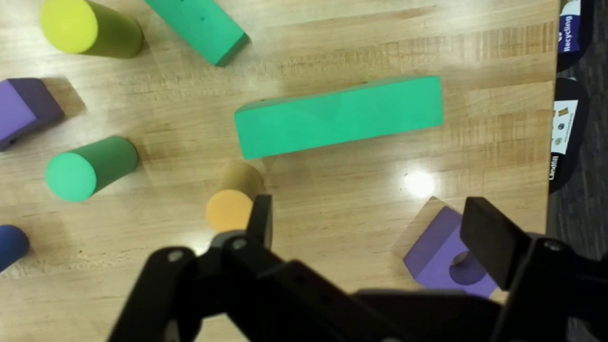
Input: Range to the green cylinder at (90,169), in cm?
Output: Looks like 25.8 cm.
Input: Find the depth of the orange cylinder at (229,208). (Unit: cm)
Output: Roughly 26.3 cm from the viewpoint.
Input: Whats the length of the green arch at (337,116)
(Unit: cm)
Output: Looks like 15.0 cm.
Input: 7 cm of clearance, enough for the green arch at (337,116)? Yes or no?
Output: yes
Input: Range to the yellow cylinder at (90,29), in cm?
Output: 23.4 cm or so.
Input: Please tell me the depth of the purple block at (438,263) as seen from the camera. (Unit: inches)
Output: 13.0 in.
